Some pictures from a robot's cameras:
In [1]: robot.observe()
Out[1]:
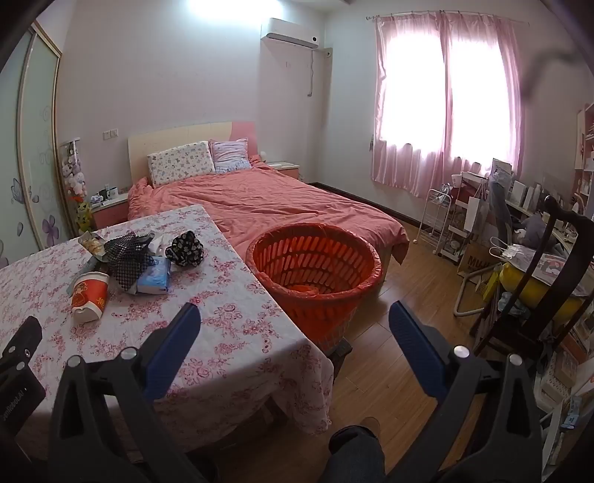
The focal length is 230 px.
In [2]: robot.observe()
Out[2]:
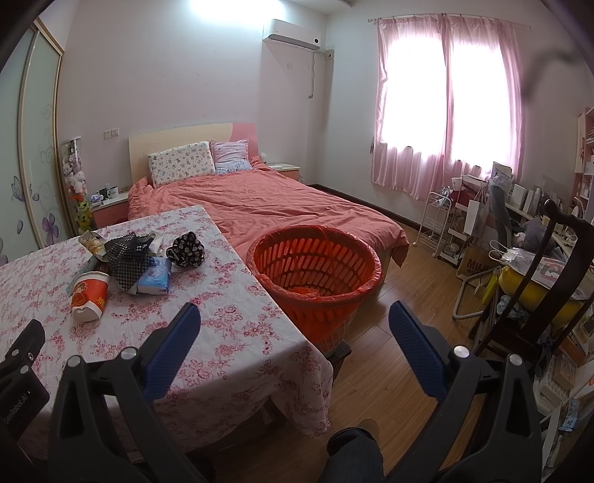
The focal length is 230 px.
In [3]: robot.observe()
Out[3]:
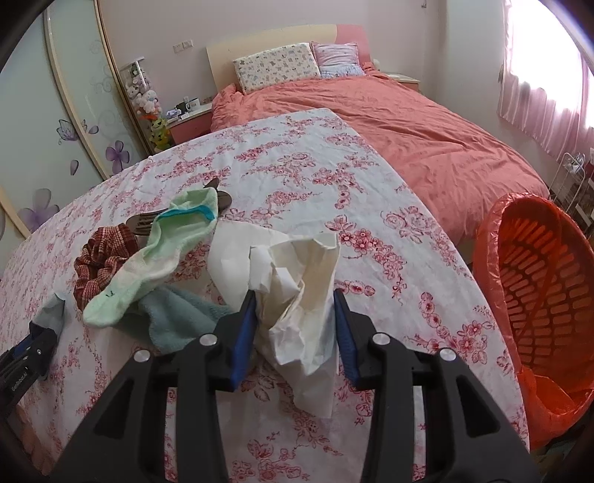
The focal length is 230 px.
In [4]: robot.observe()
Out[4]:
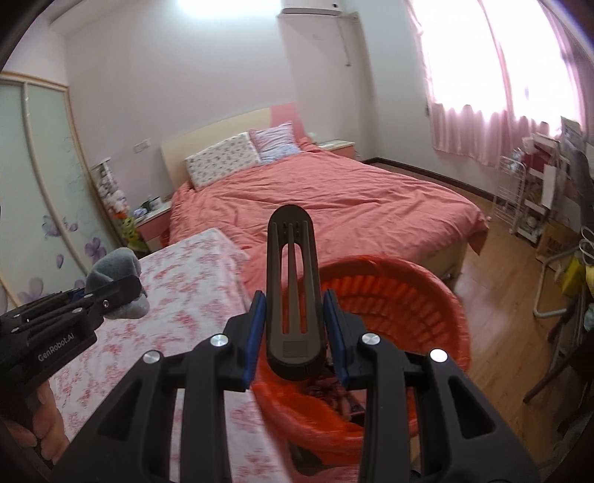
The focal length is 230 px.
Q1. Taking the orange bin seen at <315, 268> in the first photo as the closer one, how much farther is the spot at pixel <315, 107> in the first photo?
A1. 2.34 metres

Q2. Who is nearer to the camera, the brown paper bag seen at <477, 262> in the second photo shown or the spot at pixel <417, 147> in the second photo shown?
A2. the brown paper bag seen at <477, 262> in the second photo shown

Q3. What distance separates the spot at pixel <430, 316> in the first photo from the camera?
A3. 1.21 metres

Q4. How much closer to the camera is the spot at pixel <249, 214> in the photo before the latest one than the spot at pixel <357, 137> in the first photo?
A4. 2.54 metres

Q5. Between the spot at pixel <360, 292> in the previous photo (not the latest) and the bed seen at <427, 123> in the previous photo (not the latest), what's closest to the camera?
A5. the spot at pixel <360, 292> in the previous photo (not the latest)

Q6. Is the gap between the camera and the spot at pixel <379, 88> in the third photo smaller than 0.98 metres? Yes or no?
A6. no

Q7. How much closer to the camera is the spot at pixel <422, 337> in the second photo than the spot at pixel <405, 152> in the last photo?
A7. 2.40 metres

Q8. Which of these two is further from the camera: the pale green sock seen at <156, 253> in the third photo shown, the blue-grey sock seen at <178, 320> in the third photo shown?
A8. the pale green sock

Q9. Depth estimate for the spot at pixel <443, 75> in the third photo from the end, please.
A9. 1.49 metres

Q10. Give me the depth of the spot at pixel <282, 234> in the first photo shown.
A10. 0.57 metres

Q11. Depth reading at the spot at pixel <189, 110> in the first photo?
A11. 2.01 metres

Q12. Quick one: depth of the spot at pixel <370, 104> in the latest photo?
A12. 2.58 metres

